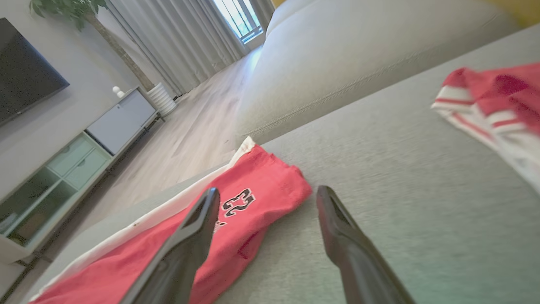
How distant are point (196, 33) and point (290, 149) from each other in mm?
3653

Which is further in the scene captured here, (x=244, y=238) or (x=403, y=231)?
(x=244, y=238)

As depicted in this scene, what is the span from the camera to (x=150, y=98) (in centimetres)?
294.7

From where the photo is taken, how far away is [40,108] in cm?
207.0

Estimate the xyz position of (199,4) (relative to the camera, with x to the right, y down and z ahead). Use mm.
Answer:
(-904, -1891, 3215)

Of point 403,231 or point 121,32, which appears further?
point 121,32

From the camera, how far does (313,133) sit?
301 mm

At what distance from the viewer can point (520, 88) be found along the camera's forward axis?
0.144m

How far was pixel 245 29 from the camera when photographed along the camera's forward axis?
3.483 metres

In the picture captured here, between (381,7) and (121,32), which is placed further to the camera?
(121,32)

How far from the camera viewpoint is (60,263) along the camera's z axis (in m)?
0.415

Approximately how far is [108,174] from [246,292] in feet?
9.240

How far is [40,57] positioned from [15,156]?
999mm

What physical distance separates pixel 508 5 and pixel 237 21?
3494 mm

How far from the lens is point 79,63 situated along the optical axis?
8.522 ft

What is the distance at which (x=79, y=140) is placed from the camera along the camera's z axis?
1.946 m

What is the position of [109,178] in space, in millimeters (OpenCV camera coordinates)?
(-1583, 265, 2301)

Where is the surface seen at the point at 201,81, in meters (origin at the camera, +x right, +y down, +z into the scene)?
(-1.051, -1.066, 3.749)

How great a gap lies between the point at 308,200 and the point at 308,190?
1.3 centimetres

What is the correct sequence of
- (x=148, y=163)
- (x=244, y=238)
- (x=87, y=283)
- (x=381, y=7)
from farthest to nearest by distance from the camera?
(x=148, y=163) → (x=381, y=7) → (x=87, y=283) → (x=244, y=238)

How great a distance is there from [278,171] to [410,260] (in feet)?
0.411

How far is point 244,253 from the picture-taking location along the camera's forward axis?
0.176m

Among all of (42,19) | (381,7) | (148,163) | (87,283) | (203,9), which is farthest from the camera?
(203,9)
